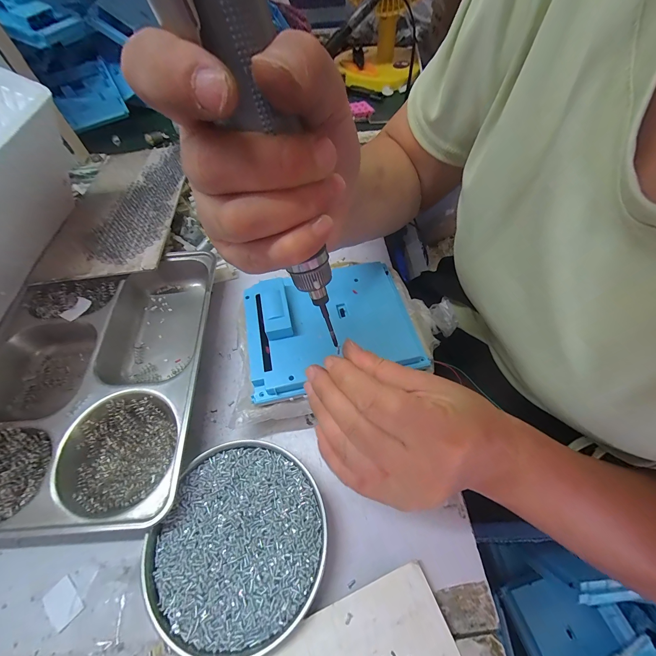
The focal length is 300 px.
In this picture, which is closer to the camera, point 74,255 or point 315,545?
point 315,545

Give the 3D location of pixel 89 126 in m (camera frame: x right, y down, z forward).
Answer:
(-0.424, -0.357, 0.535)

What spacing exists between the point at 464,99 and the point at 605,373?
222 mm

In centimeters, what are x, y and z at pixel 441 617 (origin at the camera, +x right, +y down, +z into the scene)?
(8.0, 20.4, 21.3)

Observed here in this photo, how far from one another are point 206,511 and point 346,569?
0.397 ft

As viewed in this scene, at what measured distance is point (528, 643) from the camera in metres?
0.44

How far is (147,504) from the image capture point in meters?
0.23

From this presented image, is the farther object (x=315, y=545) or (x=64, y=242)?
(x=64, y=242)

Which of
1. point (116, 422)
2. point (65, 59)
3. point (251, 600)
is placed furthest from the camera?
point (65, 59)

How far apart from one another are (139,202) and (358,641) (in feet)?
1.69

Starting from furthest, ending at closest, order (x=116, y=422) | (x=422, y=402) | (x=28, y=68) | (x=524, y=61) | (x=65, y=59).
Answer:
(x=65, y=59) → (x=28, y=68) → (x=116, y=422) → (x=524, y=61) → (x=422, y=402)

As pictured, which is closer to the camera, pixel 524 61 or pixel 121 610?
pixel 524 61

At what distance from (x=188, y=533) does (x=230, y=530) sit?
32 mm

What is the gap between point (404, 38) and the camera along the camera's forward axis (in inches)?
28.98

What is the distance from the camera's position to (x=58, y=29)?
500mm

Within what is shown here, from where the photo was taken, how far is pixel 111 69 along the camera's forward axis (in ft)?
1.91

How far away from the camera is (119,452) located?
0.27 meters

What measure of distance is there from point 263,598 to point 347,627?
63mm

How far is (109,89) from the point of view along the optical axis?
0.58 meters

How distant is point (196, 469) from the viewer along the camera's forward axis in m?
0.26

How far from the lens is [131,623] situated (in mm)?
225

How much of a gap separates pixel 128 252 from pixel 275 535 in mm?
340

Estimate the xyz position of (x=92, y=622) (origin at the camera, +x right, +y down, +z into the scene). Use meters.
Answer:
(-0.175, 0.219, 0.224)
